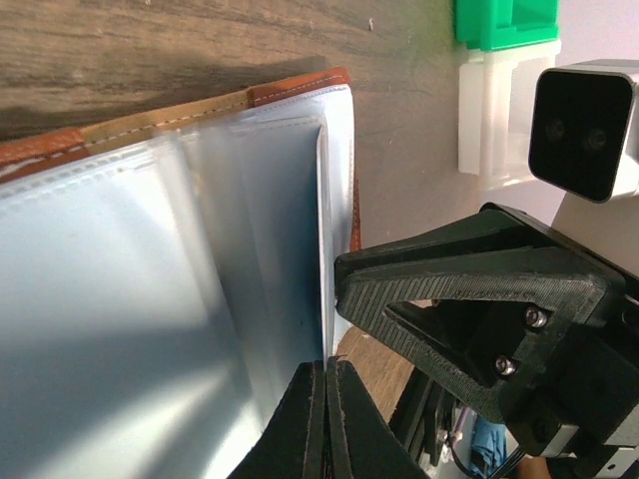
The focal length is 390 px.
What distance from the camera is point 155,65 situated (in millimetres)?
78

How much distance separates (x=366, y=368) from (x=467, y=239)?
0.094 m

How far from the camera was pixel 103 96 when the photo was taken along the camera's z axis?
0.070 m

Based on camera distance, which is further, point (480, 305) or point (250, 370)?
point (480, 305)

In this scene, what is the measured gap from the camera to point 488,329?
142 mm

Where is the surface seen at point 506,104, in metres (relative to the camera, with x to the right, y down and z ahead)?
(0.159, -0.120, 0.336)

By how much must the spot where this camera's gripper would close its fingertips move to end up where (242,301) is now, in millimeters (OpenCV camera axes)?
(-23, -19, 11)

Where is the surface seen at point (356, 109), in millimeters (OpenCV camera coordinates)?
(14, -58, 169)

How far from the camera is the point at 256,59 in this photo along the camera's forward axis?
0.106 meters

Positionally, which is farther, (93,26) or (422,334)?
(422,334)

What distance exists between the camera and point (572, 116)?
0.135 m

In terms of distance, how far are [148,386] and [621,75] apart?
0.154 metres

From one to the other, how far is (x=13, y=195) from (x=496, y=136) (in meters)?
0.363

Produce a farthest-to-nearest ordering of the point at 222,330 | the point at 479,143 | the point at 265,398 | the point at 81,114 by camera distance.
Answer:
1. the point at 479,143
2. the point at 265,398
3. the point at 222,330
4. the point at 81,114

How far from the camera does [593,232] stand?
5.89 inches

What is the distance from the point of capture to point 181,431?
9.0 cm

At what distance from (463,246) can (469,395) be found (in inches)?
2.12

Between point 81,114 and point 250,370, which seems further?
point 250,370

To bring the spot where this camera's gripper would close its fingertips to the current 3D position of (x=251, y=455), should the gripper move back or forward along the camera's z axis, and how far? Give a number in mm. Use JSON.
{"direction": "back", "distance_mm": 40}

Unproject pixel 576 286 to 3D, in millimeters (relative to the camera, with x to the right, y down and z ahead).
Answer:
(78, 14, 120)

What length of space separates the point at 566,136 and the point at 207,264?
13.1cm

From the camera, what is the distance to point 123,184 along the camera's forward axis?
2.77 inches

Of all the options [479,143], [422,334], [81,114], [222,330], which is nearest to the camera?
[81,114]

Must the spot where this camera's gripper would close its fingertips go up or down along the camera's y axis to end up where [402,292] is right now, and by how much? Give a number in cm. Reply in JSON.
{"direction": "up", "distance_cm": 1.9}

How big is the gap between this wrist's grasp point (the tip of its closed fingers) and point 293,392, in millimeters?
23

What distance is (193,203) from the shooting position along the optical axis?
8.6 centimetres

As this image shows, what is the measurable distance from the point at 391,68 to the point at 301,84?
0.103 meters
